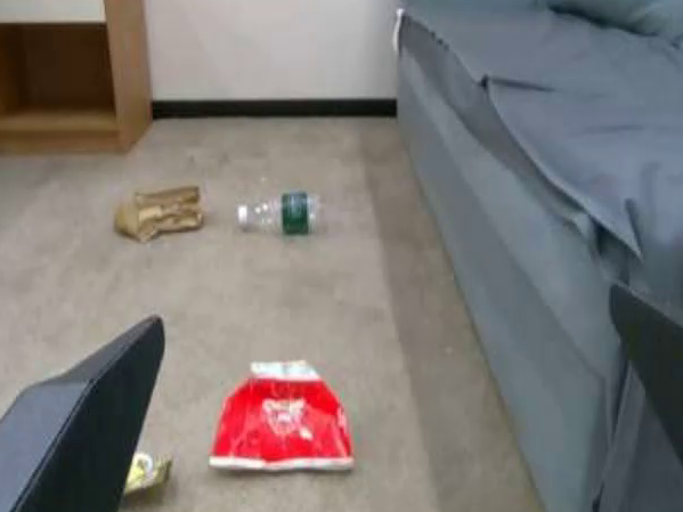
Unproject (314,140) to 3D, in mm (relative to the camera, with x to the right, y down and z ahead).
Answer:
(-83, -262, 1709)

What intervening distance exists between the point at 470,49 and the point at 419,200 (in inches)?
16.38

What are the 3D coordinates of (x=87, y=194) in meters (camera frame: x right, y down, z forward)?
(-0.610, -0.111, 1.347)

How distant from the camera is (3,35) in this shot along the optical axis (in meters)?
1.628

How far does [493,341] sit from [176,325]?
1.629 feet

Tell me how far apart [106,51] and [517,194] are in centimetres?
151.1

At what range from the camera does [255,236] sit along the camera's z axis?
1.177m

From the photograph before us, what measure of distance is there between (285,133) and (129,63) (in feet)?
1.570

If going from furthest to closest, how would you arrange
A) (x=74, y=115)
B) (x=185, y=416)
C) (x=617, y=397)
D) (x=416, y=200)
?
(x=74, y=115) → (x=416, y=200) → (x=185, y=416) → (x=617, y=397)

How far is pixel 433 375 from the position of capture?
0.813 metres

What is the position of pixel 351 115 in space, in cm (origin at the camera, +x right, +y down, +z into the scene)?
(3.5, -35.8, 191.4)

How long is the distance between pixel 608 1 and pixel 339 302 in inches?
31.50

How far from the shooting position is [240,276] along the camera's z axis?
1044 mm

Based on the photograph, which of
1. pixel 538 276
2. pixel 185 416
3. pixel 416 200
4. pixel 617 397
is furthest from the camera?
pixel 416 200

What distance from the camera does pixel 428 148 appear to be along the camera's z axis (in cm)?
114.2

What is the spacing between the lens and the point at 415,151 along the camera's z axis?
1.321m

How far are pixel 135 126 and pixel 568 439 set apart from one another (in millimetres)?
1474

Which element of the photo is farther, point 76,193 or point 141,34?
point 141,34

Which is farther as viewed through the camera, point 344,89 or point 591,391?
point 344,89

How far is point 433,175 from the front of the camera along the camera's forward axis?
109.9 cm

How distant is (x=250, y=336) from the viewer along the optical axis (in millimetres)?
890

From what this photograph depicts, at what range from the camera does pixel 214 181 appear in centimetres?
142.4

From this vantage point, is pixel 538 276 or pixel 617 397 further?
pixel 538 276
